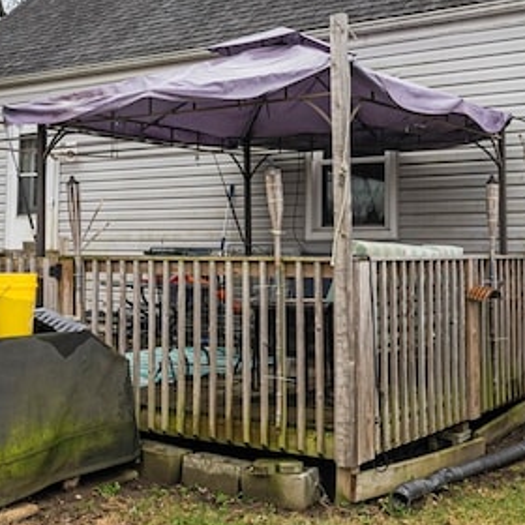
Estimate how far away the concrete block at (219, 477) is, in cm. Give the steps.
Opposite edges: (181, 466), (242, 479)
Physical span: about 35.4 cm
Apparent span = sqrt((242 - 181)^2 + (479 - 466)^2) = 62 px
Focal length: about 850 px
Distance = focal length * physical span / apparent span = 850 * 35.4 / 62 = 485.3 cm
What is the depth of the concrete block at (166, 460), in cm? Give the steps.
Opposite edges: (140, 459), (183, 467)
Physical span: about 26.1 cm
Apparent span = sqrt((183 - 140)^2 + (467 - 459)^2) = 44 px
Distance = focal length * physical span / apparent span = 850 * 26.1 / 44 = 504.2 cm
